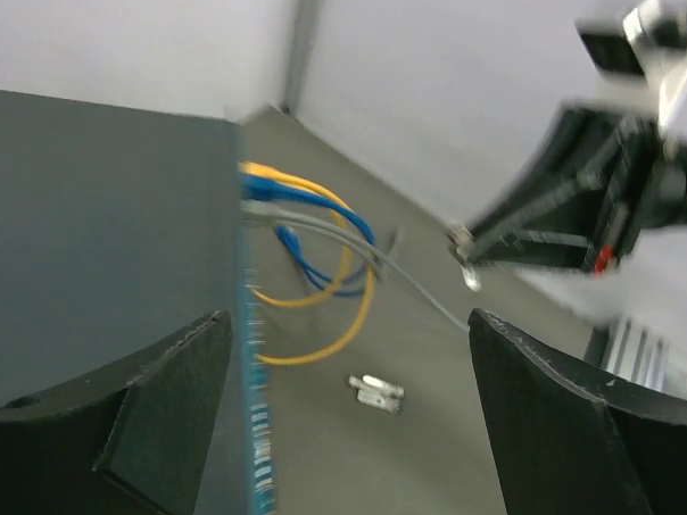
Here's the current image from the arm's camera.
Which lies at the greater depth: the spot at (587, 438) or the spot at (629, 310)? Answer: spot at (629, 310)
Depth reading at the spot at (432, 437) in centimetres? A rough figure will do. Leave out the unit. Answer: 56
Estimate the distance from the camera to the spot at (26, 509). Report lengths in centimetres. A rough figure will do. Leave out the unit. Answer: 6
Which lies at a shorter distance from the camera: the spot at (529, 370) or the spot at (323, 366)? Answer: spot at (529, 370)
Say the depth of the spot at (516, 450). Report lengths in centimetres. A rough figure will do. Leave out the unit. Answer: 11
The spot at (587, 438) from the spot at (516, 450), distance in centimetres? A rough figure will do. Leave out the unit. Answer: 4
